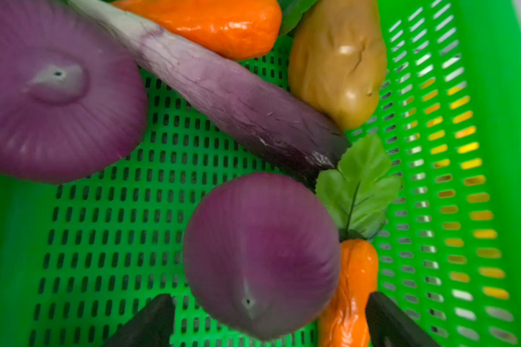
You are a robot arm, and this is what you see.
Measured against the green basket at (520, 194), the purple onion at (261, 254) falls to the left in the image.
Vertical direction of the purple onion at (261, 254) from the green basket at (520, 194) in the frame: down
